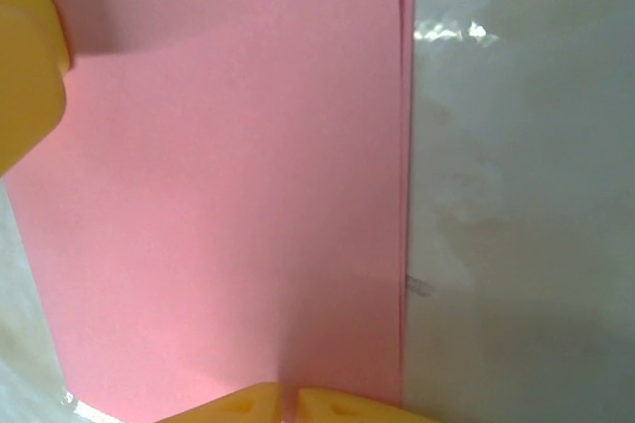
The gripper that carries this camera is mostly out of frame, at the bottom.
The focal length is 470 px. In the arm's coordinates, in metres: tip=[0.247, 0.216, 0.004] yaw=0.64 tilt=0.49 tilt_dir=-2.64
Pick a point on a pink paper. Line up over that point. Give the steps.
Pink paper: pixel (211, 204)
Spot straight below the gripper: (297, 403)
Offset right in the image ≈ -0.014 m
Offset up in the image ≈ 0.042 m
Image right, in the arm's axes = (cos(yaw), sin(yaw)) = (cos(0.64), sin(0.64)) = (0.802, 0.597)
Image up, in the arm's axes = (-sin(yaw), cos(yaw)) = (-0.597, 0.802)
Move = offset right × image right + offset up × image up = -0.014 × (0.802, 0.597) + 0.042 × (-0.597, 0.802) = (-0.036, 0.025) m
Target = tip + move = (0.247, 0.216) + (-0.036, 0.025) = (0.211, 0.241) m
Length of the move = √((-0.036)² + 0.025²) = 0.044 m
Lined up before moving (within 0.02 m)? 0.044 ≥ 0.02, so no
